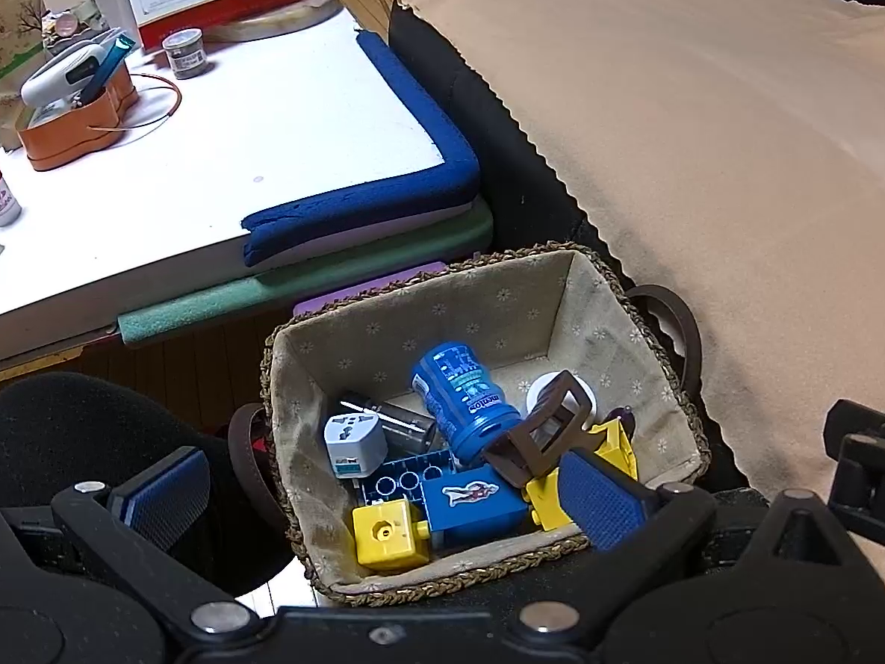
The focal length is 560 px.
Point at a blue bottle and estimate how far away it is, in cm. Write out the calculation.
Pixel: (461, 399)
Endpoints: (436, 421), (491, 380)
Span in the image = √((491 - 436)² + (421 - 380)²) = 69 px
True span ≈ 4.3 cm
Depth = focal length · true span / span in the image = 560 · 4.3 / 69 = 34.9 cm
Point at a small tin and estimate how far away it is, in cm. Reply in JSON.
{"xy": [181, 51], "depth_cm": 63.6}
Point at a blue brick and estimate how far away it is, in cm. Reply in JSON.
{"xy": [475, 500], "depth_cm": 29.0}
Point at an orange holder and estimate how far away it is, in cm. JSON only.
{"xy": [77, 124], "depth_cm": 53.7}
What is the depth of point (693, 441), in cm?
27.0
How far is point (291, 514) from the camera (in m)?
0.27
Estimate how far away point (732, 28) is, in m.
0.50
